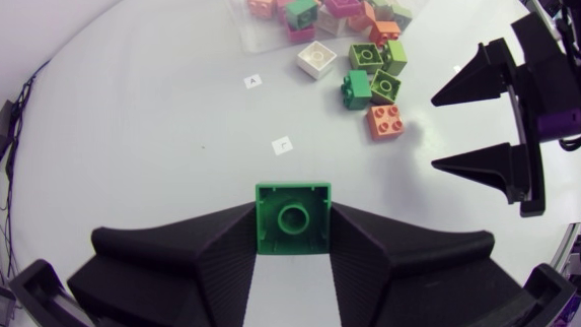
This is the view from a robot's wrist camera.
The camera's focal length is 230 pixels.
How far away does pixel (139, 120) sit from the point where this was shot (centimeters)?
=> 24.3
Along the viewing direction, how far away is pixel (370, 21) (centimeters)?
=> 23.2
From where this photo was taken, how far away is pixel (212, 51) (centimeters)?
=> 26.1
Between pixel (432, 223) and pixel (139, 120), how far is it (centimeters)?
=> 36.9
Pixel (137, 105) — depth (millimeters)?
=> 248
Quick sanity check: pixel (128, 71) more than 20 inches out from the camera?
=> nope
